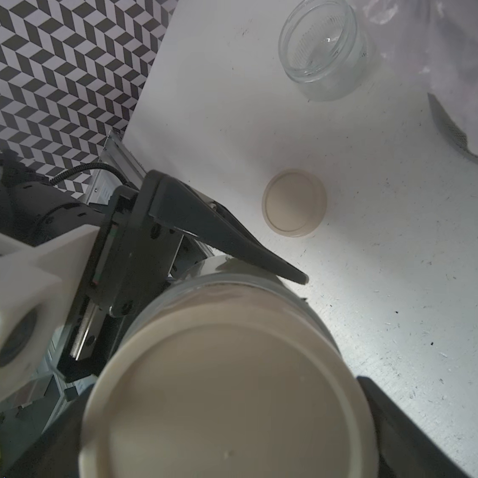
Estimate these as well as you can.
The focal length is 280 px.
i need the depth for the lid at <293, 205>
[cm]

roughly 35.6 centimeters

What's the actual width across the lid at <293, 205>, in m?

roughly 0.079 meters

